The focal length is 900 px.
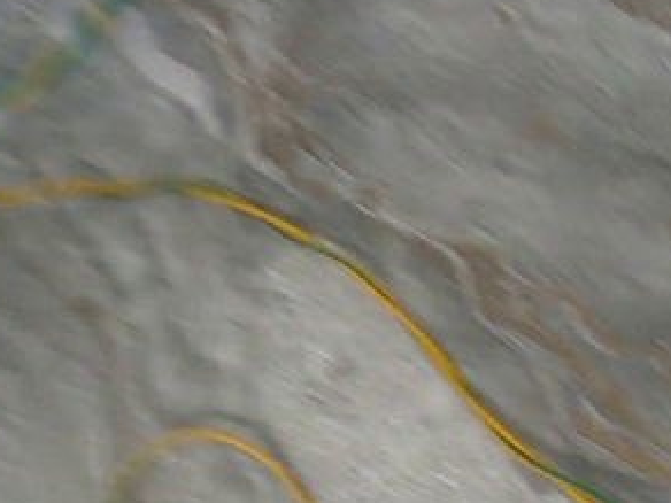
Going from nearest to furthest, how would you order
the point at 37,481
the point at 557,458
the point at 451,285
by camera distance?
the point at 557,458, the point at 451,285, the point at 37,481

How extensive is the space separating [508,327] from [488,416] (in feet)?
0.076

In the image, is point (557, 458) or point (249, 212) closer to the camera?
point (557, 458)

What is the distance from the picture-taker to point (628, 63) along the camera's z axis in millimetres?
235

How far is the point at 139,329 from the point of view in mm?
266

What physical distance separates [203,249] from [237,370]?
1.56 inches

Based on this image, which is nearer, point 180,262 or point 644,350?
point 644,350

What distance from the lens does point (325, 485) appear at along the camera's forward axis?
22.5 cm

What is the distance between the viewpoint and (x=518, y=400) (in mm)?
213

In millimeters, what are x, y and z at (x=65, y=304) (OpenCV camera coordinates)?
(-80, 17, 280)

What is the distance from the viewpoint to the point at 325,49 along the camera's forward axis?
0.904 feet

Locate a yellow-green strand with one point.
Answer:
(472, 412)

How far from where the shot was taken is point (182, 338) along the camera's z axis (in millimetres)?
259

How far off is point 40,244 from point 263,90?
0.276 feet

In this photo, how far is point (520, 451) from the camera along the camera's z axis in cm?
20.9

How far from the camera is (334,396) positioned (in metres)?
0.233

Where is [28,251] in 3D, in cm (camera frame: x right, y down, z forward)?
(-9.4, 0.1, 29.3)

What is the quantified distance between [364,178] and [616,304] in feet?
0.262
